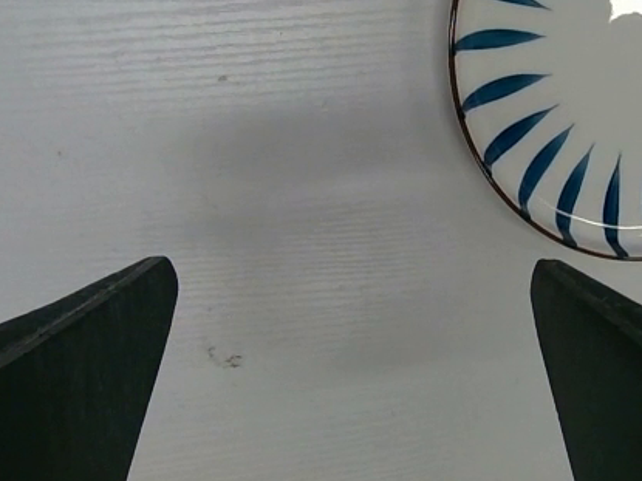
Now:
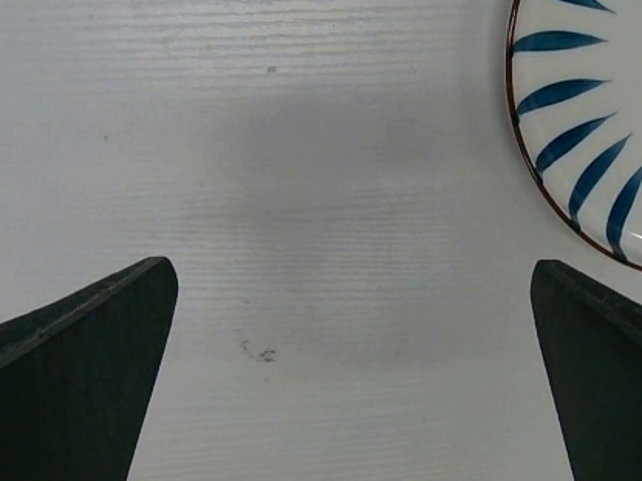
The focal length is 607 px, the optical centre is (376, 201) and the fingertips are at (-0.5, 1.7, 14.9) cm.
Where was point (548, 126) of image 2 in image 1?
[493, 120]
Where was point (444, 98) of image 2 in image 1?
[393, 98]
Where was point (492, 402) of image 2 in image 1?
[458, 394]
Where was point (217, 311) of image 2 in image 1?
[181, 320]
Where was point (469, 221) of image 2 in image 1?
[424, 218]
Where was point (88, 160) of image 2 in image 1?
[43, 176]
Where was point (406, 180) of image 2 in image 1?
[360, 180]
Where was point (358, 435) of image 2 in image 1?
[327, 434]
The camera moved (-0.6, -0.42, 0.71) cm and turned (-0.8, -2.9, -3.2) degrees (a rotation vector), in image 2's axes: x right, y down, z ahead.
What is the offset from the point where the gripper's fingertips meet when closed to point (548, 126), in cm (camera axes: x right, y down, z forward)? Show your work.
Match in image 1: (493, 120)
Lens distortion: small
With the camera's turn undone = (493, 120) rotated by (0.8, 2.9, 3.2) degrees = (530, 118)
Parallax in x = 530 − 548 = -18 px
Pixels from centre = 530 − 376 = 154 px
Depth = (focal length × move right − pixels from centre × move ahead) ÷ parallax = (607 × (-0.6) − 154 × 0.71) ÷ (-18) = (-364.2 − 109.34) ÷ (-18) = -473.54 ÷ (-18) = 26.3 cm
Right of the camera = (x − centre x) × depth ÷ focal length = (548 − 376) × 26.3 ÷ 607 = 7.5 cm
Down from the camera = (y − centre y) × depth ÷ focal length = (126 − 201) × 26.3 ÷ 607 = -3.2 cm
From the fingertips = (right, down, depth) − fingertips = (7.5, -3.2, 26.3) − (-0.5, 1.7, 14.9) = (8.0, -4.9, 11.4) cm
If I closed now, would that point be between the fingertips? no
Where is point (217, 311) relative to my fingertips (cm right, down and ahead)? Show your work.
Match in image 1: (181, 320)
Lens distortion: small
With the camera's turn undone = (181, 320) rotated by (0.8, 2.9, 3.2) degrees = (209, 299)
Parallax in y = 299 − 311 = -12 px
Pixels from centre = 299 − 201 = 98 px
Depth = (focal length × move down − pixels from centre × move ahead) ÷ parallax = (607 × (-0.42) − 98 × 0.71) ÷ (-12) = (-254.94 − 69.58) ÷ (-12) = -324.52 ÷ (-12) = 27.0 cm
Right of the camera = (x − centre x) × depth ÷ focal length = (217 − 376) × 27.0 ÷ 607 = -7.1 cm
Down from the camera = (y − centre y) × depth ÷ focal length = (311 − 201) × 27.0 ÷ 607 = 4.9 cm
From the fingertips = (right, down, depth) − fingertips = (-7.1, 4.9, 27.0) − (-0.5, 1.7, 14.9) = (-6.6, 3.2, 12.1) cm
If I closed now, would that point be between the fingertips? no
